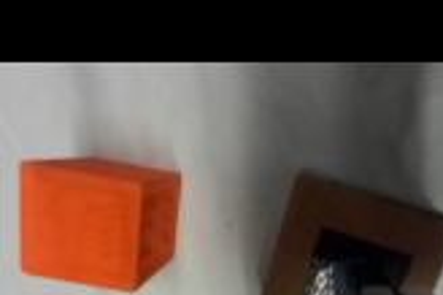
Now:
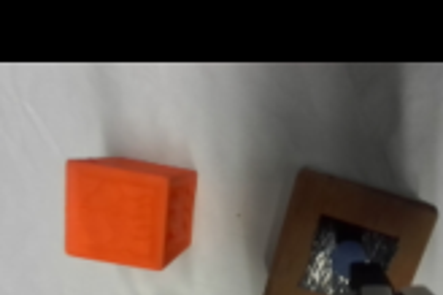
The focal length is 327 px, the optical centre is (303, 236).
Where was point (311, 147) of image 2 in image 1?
[313, 149]
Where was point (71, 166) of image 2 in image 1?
[26, 169]
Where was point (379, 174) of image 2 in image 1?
[389, 180]
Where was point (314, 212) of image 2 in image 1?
[315, 224]
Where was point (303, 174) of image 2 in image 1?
[303, 179]
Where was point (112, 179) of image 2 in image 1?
[75, 185]
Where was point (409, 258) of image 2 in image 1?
[424, 279]
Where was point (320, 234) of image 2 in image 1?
[321, 249]
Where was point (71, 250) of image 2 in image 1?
[27, 267]
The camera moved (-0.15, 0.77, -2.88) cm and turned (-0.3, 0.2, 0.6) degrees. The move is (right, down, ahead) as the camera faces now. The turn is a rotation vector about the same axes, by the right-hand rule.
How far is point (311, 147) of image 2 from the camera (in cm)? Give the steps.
In image 1: (313, 149)
Lens distortion: small
With the camera's turn undone = (313, 149) rotated by (0.3, -0.2, -0.6) degrees = (311, 147)
Parallax in x = 311 - 311 = 0 px, too small to triangulate
Estimated depth ~ 22.6 cm
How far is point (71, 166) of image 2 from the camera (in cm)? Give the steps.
In image 1: (26, 169)
Lens distortion: small
With the camera's turn undone = (26, 169) rotated by (0.3, -0.2, -0.6) degrees = (23, 170)
Parallax in x = 23 - 71 = -48 px
Pixels from centre = 23 - 303 = -280 px
Depth = (focal length * move right - pixels from centre * move ahead) / parallax = (327 * (-0.15) - (-280) * (-2.88)) / (-48) = (-49.05 - 806.4) / (-48) = -855.45 / (-48) = 17.8 cm
